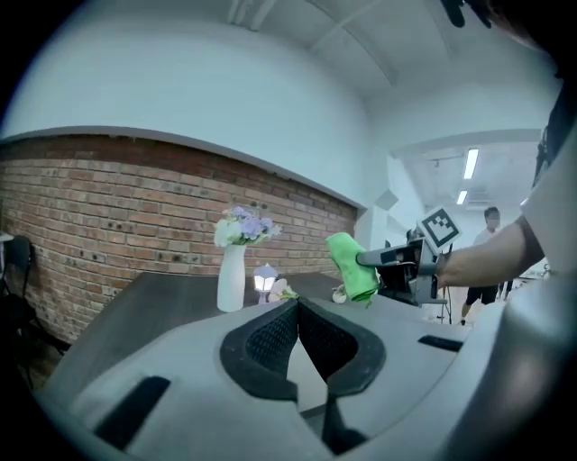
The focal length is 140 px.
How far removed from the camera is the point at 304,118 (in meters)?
0.798

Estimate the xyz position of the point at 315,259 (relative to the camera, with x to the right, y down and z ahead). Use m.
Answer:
(0.184, 0.238, 1.096)

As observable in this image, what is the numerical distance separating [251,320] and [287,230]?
86.7 centimetres

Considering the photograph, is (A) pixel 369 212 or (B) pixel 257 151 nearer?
(B) pixel 257 151

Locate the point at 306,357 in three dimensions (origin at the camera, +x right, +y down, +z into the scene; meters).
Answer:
(0.027, 0.260, 0.220)

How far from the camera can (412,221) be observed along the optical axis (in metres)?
2.325

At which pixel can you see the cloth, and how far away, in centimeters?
(352, 266), 25.7 centimeters

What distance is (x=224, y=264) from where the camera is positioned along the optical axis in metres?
0.415

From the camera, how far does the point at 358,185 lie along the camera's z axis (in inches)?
46.51

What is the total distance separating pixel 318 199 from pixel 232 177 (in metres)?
0.675

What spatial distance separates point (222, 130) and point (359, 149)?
1.266 m

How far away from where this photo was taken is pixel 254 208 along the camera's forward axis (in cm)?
80.2

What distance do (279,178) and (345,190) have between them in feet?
1.832

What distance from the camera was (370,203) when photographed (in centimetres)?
129.3

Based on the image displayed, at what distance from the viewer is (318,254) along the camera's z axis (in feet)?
3.659

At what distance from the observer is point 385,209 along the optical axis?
1419mm

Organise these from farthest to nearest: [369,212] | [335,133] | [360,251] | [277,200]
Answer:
[369,212] > [335,133] > [277,200] > [360,251]

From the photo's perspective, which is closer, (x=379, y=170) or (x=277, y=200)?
(x=277, y=200)
